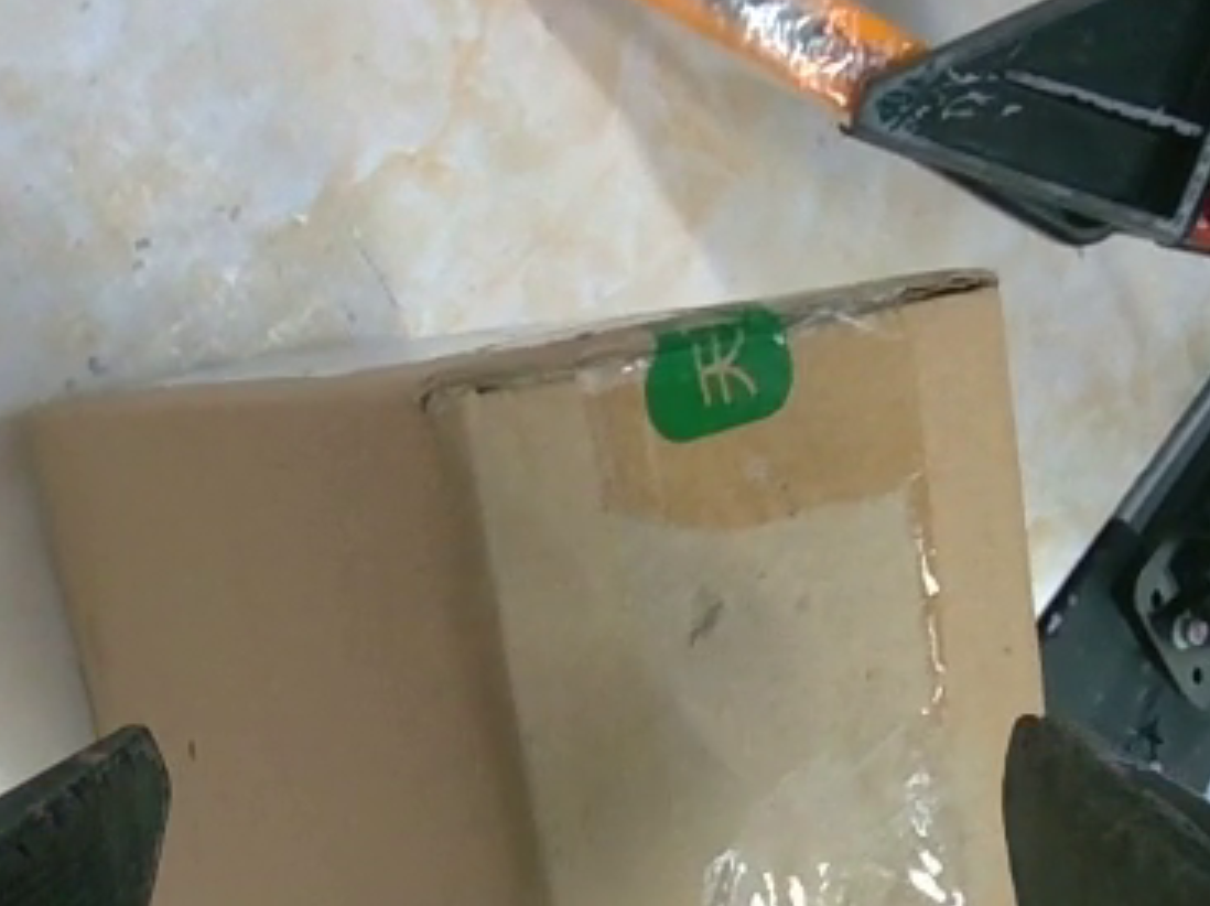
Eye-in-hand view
The green sticker at 719,371: how wide? Give it in centimeters. Just the number.

1.2

I'd like the distance from the camera to the box at 553,616. Give it in centimeters. Just the number.

15.6

The box at 553,616 is how far from the green sticker at 719,371? Give it in centimeters. Just the number.

3.6

